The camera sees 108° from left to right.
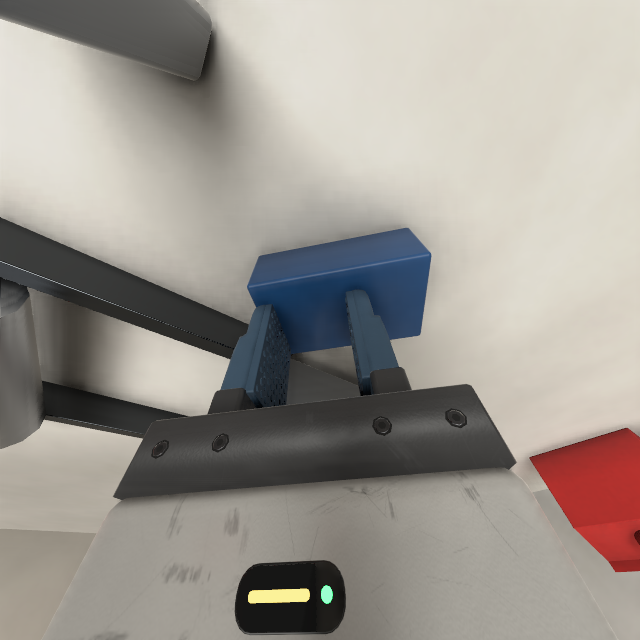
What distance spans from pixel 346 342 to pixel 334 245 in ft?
0.188

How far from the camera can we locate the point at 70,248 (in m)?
0.134

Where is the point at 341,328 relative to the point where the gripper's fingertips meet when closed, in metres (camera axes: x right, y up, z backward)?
(0.015, -0.003, -0.003)

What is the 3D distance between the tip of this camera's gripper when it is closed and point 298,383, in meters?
0.066

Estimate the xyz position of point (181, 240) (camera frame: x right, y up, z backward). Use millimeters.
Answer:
(-80, 46, -134)

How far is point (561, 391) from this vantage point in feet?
0.828

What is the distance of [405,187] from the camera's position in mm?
119

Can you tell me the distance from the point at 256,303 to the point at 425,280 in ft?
0.283

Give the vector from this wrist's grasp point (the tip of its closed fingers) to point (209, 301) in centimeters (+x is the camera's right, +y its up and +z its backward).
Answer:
(-7.5, 1.5, -3.1)

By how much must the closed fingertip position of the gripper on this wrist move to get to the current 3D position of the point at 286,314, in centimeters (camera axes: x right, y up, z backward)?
(-1.6, 0.5, 0.5)

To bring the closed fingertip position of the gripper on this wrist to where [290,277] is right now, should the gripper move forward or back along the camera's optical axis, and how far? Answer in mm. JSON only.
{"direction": "back", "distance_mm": 19}

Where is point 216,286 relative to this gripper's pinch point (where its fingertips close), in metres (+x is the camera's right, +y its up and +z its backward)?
(-0.066, 0.024, -0.023)

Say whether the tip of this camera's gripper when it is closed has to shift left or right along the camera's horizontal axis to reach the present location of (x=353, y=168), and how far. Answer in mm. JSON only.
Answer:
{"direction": "right", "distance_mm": 19}

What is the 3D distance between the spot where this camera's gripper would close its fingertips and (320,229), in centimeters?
5.4

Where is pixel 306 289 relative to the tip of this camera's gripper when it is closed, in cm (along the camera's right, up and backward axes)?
(-0.4, 1.7, 1.5)

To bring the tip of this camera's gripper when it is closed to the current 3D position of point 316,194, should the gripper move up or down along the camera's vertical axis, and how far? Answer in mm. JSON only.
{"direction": "up", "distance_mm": 67}

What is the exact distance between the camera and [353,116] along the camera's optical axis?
0.100 meters

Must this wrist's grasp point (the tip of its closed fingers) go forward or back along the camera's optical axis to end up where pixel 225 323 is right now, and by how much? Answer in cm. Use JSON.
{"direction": "forward", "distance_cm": 3.2}

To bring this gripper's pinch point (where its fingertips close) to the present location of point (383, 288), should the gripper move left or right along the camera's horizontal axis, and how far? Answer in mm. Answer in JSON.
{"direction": "right", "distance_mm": 35}

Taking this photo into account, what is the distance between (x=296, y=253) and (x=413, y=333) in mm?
83
